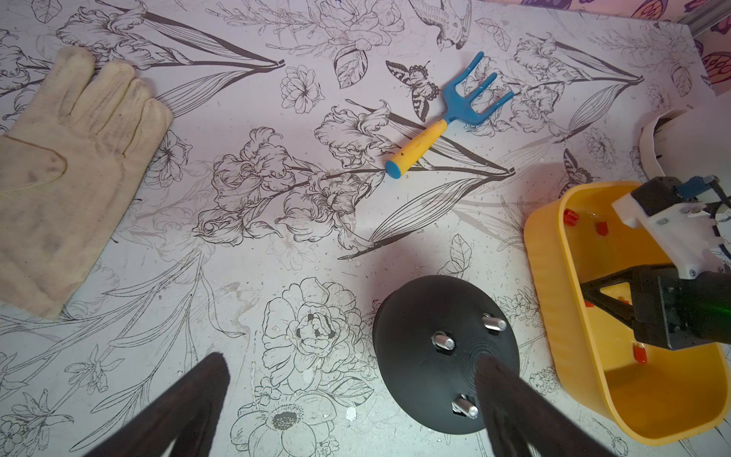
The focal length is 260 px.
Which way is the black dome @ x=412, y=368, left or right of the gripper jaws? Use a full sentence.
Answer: For alignment with the black dome @ x=412, y=368, the direction of travel is right.
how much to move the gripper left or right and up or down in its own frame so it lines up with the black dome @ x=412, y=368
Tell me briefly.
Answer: Move the gripper 4.3cm to the right and 8.2cm down.
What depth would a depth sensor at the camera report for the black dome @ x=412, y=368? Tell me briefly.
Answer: From the lens, the black dome @ x=412, y=368 is about 18.5cm away.
